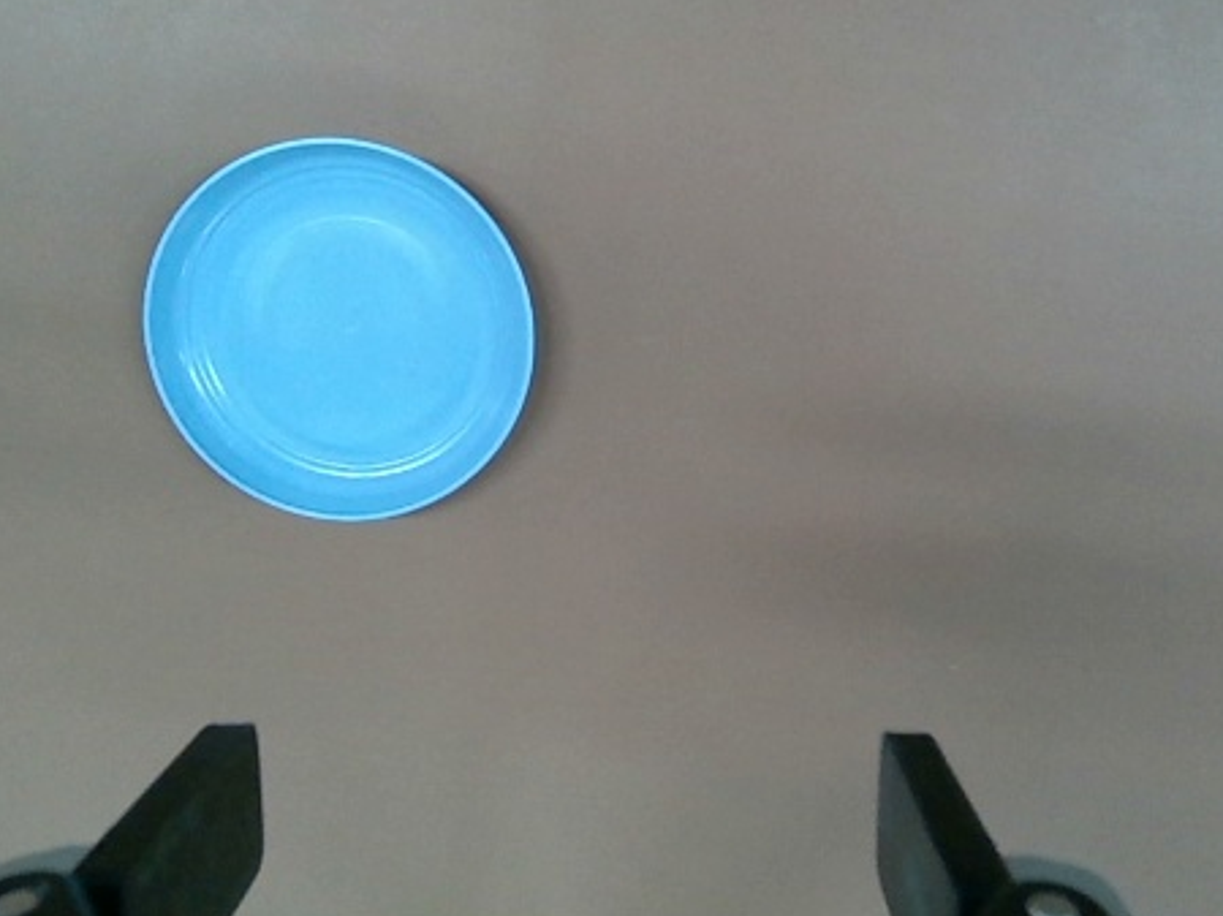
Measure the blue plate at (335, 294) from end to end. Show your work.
True size ≈ 19.8 cm
Edge pixels: (145, 328), (534, 328)
Apparent size = 534 − 145 = 389 px
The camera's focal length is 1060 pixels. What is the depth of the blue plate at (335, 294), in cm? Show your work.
Depth = focal length × true size / apparent size = 1060 × 19.8 / 389 = 54.0 cm
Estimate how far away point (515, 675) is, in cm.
60.1
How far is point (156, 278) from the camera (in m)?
0.53
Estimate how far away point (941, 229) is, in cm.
55.1
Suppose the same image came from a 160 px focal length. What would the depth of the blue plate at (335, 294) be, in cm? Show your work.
Depth = focal length × true size / apparent size = 160 × 19.8 / 389 = 8.1 cm
